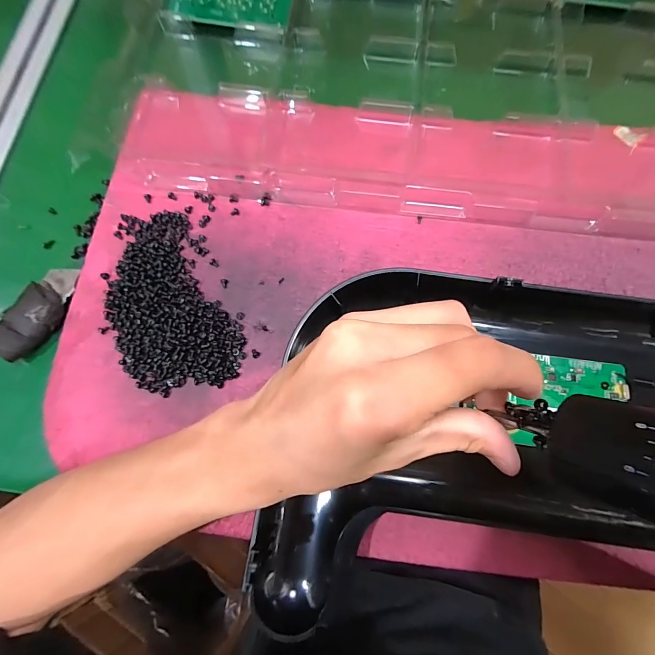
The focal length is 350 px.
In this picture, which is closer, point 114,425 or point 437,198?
point 114,425

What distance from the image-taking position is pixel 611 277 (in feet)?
0.83

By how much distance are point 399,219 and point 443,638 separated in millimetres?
387

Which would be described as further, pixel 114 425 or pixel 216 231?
pixel 216 231

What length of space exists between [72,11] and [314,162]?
28.7 cm

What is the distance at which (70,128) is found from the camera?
0.988 feet

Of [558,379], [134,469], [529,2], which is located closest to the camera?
[134,469]

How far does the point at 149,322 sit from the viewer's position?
0.25m

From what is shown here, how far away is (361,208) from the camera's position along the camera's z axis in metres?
0.27

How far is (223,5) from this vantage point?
320 millimetres

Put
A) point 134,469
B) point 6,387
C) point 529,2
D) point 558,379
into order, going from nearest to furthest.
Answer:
point 134,469 < point 558,379 < point 6,387 < point 529,2

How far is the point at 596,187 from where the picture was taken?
270 mm

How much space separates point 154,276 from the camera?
26.3 cm

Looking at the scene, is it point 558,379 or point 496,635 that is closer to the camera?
point 558,379

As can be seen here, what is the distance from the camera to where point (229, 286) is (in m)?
0.27

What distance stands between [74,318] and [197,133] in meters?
0.17

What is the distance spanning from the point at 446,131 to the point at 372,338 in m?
0.25

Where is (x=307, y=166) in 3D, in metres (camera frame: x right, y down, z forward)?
(-0.015, -0.130, 0.285)

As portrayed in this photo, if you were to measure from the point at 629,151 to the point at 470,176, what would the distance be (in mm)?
137

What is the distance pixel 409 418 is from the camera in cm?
11.1

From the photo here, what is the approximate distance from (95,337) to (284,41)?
29.0 centimetres

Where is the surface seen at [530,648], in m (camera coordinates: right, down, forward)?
(0.205, 0.322, 0.345)

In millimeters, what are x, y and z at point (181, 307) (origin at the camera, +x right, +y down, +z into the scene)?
(-102, -14, 255)
